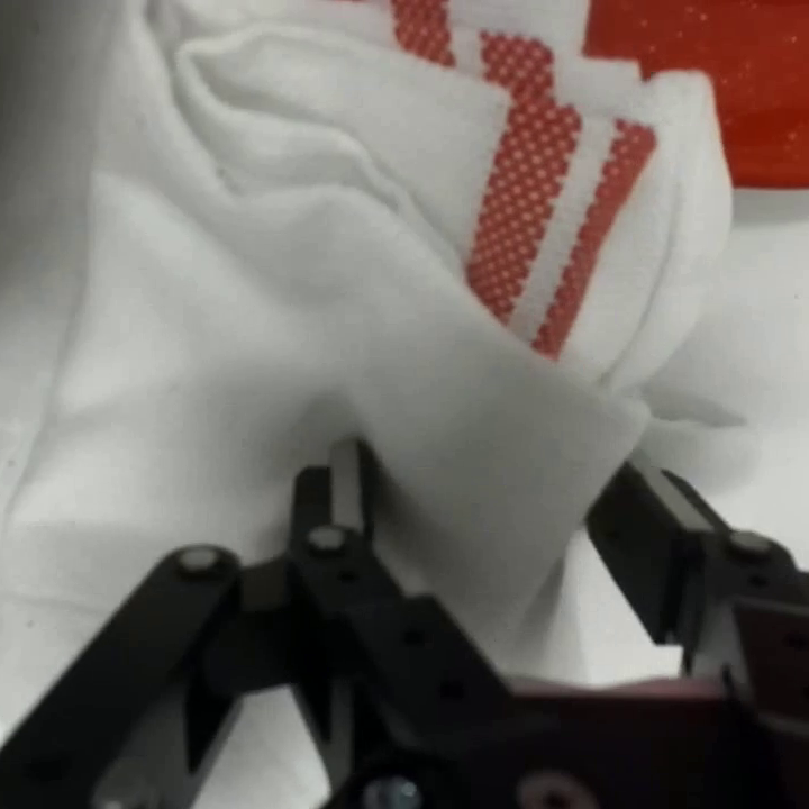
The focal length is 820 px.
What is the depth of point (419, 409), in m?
0.146
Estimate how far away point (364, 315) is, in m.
0.145
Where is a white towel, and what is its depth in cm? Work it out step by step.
Position in the image: (409, 217)
Edges: (77, 317), (643, 429)
Size in the image = sqrt((643 - 77)^2 + (429 - 317)^2) = 577 px
Physical size ≈ 10.2 cm
Distance from the camera = focal length * physical size / size in the image = 820 * 10.2 / 577 = 14.5 cm
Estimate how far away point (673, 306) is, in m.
0.148
